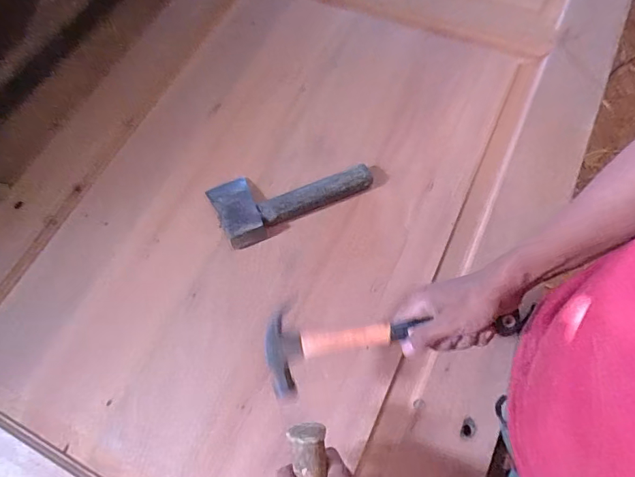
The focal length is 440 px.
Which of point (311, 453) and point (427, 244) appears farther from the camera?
point (427, 244)

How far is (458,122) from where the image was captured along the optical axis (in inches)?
30.22

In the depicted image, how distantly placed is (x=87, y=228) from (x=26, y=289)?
0.409 feet

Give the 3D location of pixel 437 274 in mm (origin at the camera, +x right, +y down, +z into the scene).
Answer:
(175, 53, 641)

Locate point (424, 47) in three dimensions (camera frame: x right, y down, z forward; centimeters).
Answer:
(20.5, -36.8, 84.9)

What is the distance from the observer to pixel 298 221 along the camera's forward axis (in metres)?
0.684

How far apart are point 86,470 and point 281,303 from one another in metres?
0.324

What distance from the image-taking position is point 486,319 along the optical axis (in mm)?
429

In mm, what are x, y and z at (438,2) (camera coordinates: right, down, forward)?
(254, -497, 929)

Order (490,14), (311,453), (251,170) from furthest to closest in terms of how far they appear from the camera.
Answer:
(490,14), (251,170), (311,453)

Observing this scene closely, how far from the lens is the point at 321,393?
0.578 m

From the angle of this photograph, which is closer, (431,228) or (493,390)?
(493,390)

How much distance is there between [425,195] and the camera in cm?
70.5

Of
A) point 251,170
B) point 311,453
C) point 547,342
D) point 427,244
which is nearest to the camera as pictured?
point 547,342

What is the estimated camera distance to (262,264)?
65.9 centimetres

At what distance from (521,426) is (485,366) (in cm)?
14.4

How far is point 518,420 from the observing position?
1.416ft

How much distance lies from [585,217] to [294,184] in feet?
1.351

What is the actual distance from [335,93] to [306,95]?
0.054 m

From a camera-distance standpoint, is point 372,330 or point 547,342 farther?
point 372,330

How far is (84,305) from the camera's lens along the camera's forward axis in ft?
2.168

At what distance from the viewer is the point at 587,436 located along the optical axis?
0.913ft

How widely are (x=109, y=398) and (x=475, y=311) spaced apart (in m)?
0.488
